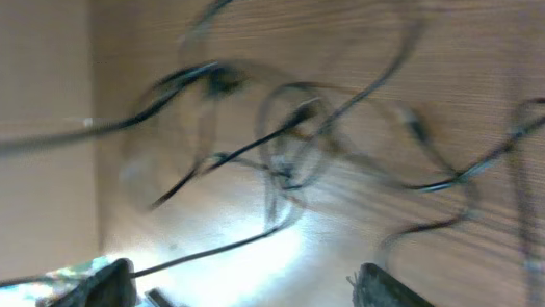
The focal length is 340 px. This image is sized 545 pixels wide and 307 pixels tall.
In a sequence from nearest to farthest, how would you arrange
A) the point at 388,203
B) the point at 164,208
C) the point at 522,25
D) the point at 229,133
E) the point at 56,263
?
the point at 522,25 → the point at 388,203 → the point at 229,133 → the point at 164,208 → the point at 56,263

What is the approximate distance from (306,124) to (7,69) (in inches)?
31.16

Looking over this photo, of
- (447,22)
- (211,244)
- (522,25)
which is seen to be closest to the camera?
(522,25)

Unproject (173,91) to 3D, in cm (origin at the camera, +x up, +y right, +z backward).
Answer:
(10.7, -17.0, -56.7)

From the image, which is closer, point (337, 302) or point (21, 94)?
point (337, 302)

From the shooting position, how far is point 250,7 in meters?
0.414

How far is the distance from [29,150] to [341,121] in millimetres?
834

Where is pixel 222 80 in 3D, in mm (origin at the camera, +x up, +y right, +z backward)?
(102, -71, -468)

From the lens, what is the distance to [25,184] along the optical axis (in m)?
0.815

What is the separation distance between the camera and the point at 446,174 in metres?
0.272

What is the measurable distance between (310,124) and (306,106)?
0.065 feet

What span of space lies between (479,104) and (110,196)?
836 millimetres

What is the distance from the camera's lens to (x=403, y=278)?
1.001ft

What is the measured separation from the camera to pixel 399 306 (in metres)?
0.071

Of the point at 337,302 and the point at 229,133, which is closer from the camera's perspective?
the point at 337,302

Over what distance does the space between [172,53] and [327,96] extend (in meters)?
0.329

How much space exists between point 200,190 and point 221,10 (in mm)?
270

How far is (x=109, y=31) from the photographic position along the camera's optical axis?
0.755 metres

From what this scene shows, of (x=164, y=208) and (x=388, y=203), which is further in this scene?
(x=164, y=208)

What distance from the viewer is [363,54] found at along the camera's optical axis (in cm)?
31.4

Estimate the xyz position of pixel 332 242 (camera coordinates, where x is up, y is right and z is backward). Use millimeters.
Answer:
(-93, 62, -356)

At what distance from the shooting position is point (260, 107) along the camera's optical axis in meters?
0.417

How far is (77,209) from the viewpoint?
2.983 ft
